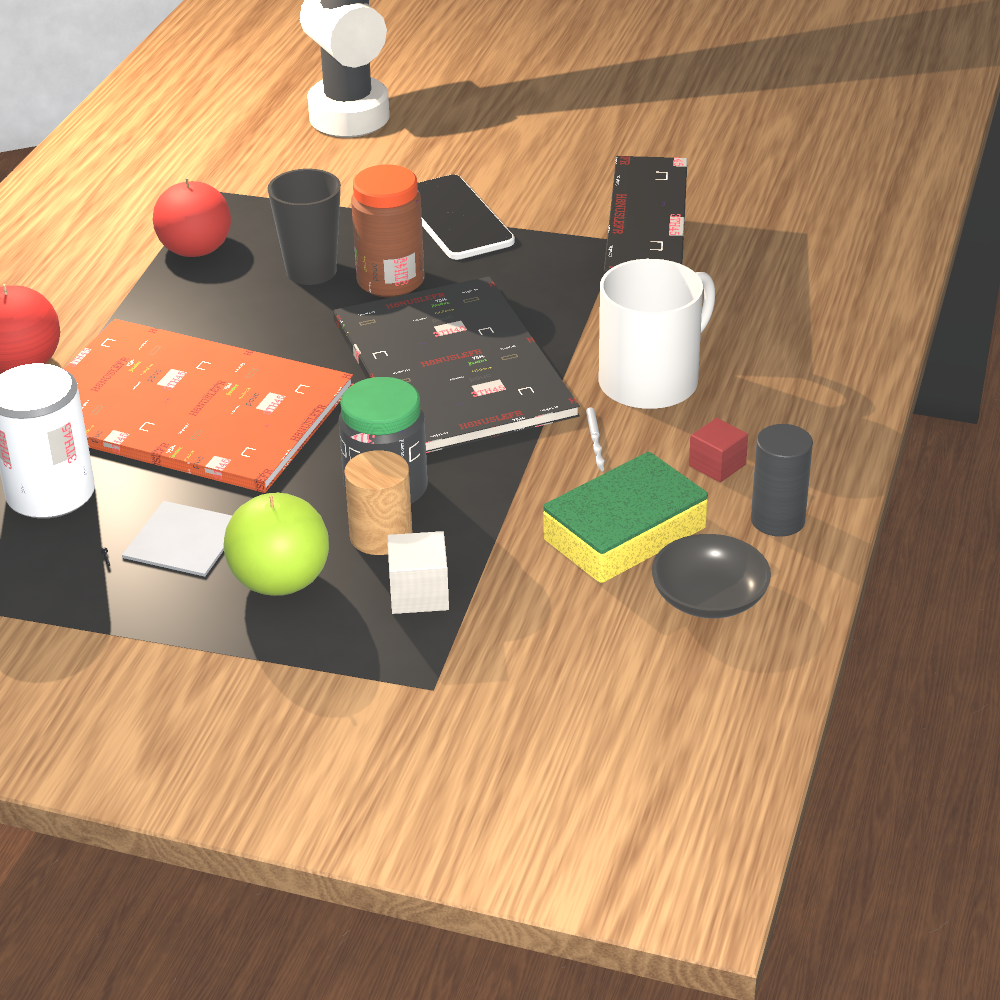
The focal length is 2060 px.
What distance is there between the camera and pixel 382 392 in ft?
5.485

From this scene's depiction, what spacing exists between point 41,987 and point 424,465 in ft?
3.534

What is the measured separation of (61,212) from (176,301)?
219 millimetres

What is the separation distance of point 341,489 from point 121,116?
725mm

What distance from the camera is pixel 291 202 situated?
1973 mm

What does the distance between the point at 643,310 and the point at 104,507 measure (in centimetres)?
50.9

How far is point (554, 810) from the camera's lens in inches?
56.56

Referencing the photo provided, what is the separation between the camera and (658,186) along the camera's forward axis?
6.468ft

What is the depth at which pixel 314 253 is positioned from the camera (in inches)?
76.80

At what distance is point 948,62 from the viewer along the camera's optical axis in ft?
7.610

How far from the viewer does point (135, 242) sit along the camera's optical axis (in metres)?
2.044

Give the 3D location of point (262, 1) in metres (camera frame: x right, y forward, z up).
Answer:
(-0.286, 2.476, 0.600)

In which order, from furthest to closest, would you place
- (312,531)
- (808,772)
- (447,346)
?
(447,346) → (312,531) → (808,772)

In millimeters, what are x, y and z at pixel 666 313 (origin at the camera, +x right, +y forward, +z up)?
(141, 1748, 158)

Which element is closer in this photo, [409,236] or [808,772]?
[808,772]

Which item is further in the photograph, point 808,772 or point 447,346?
point 447,346

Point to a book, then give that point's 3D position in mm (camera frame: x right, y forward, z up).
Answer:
(459, 361), at (-36, 1850, 124)

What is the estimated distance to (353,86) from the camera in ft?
7.170

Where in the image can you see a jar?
(385, 425)
